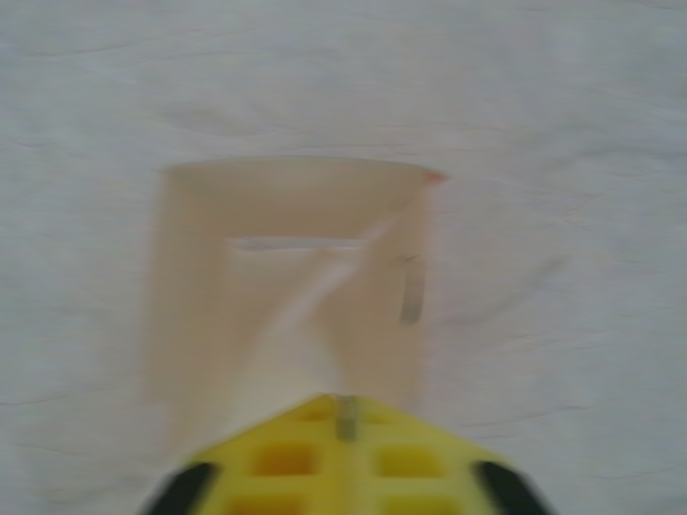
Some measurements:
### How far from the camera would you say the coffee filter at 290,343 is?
18.1 centimetres

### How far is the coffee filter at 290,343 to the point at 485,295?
9.2 centimetres

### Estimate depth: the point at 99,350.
17.1 centimetres

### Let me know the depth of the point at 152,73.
18.5 centimetres

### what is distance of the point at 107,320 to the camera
17.3 centimetres

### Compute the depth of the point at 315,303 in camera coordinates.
18.4 centimetres

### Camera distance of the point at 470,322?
19.3 centimetres

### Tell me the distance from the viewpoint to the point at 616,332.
20.3 centimetres

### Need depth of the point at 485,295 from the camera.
19.5 centimetres

